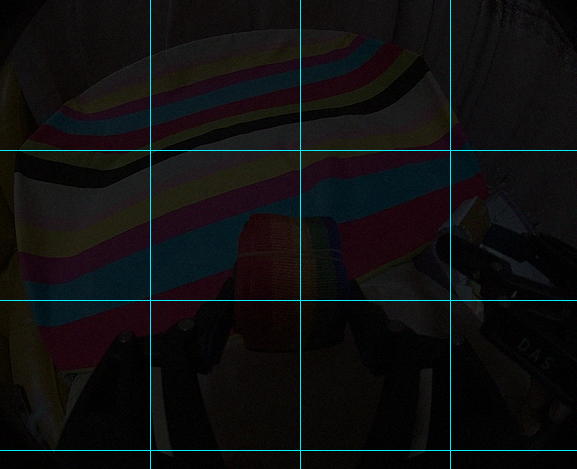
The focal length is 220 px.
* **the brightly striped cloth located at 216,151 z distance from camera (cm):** 33.4
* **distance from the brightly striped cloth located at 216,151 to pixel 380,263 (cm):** 29.2
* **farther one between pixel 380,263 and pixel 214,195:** pixel 214,195
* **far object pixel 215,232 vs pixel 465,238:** pixel 215,232
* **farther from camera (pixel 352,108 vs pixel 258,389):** pixel 352,108
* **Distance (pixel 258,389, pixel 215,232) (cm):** 17.5
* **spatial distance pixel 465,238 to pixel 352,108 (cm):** 42.9
